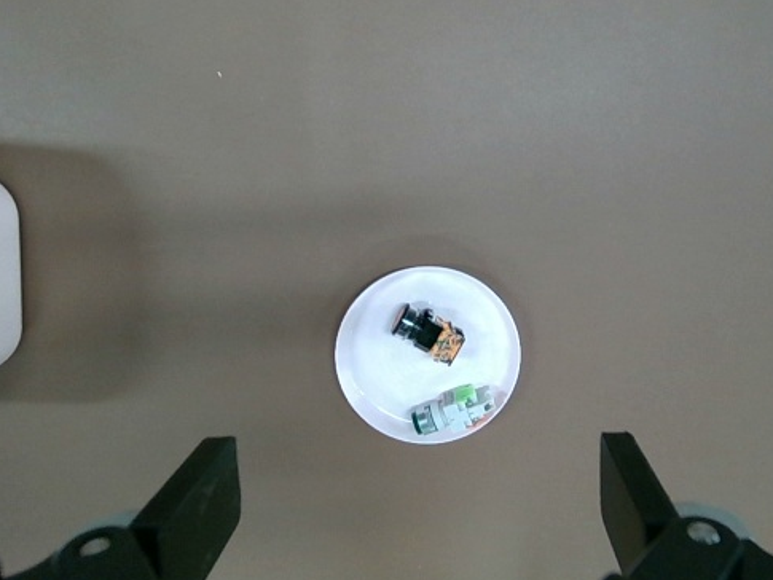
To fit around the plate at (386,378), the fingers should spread 7.3 in.
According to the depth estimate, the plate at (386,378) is 24.8 in from the camera.
